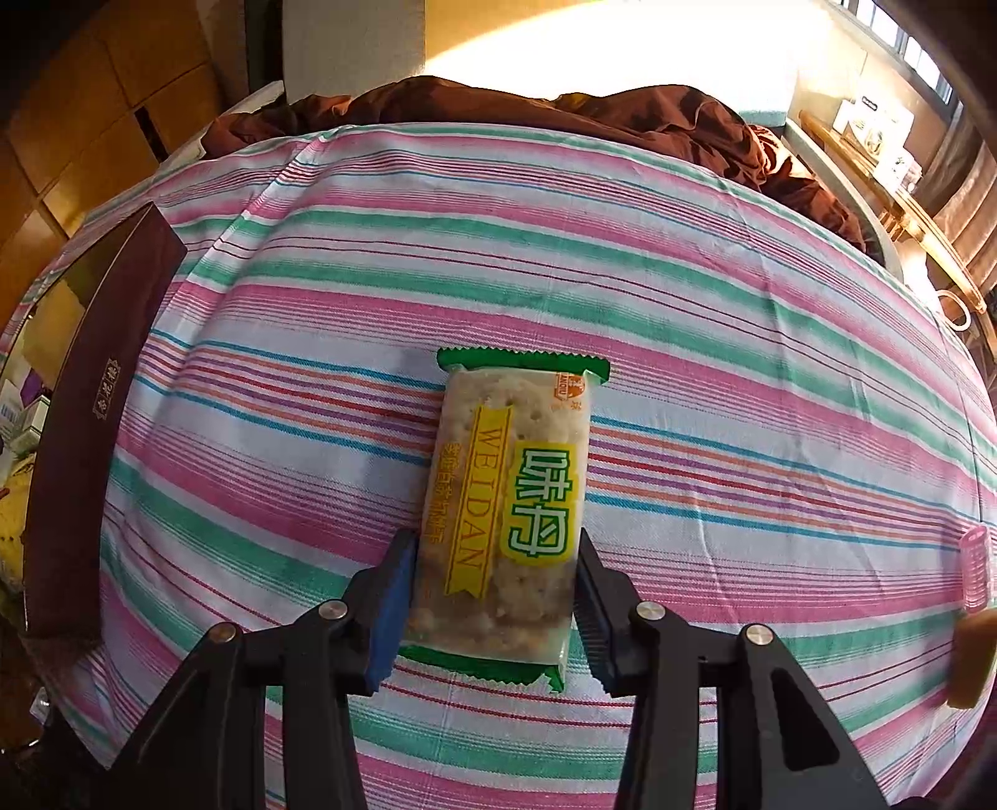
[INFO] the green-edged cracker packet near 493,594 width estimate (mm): 46
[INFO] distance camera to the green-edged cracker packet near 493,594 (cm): 10.0
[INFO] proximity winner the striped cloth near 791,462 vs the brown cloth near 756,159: striped cloth
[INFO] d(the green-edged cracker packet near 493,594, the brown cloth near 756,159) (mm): 557
